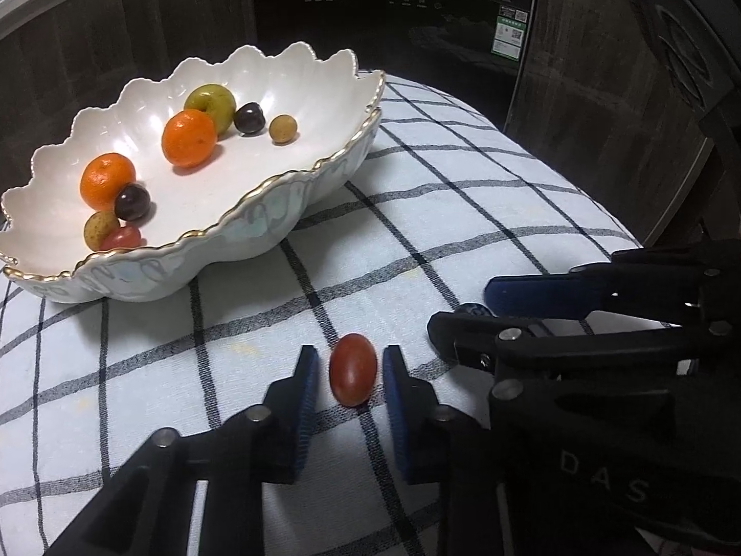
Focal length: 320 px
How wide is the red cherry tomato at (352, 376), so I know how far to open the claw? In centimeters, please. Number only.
1.8
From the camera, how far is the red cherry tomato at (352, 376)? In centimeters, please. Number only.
11.1
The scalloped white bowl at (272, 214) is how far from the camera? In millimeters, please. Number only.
106
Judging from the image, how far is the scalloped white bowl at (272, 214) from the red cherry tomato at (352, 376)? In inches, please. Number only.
2.6
